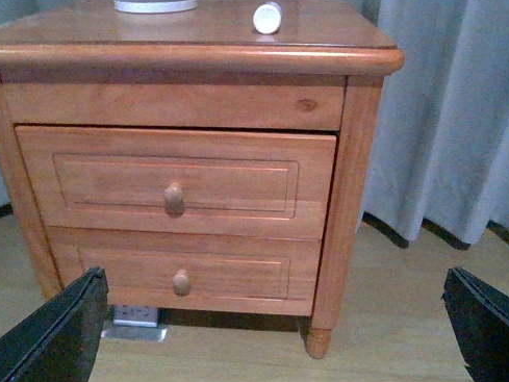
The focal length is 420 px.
Prompt: how far away is the small white medicine bottle from the camera in this shot
A rough figure will do. Say it as you would aloud.
Response: eighteen inches

Prompt: wondering how long the drawer is
A rough figure will do. Say it as you would aloud.
Response: fifteen inches

Prompt: How far away from the viewer does the drawer sit? A rough figure will do. Say it as you would aloud.
Response: twenty inches

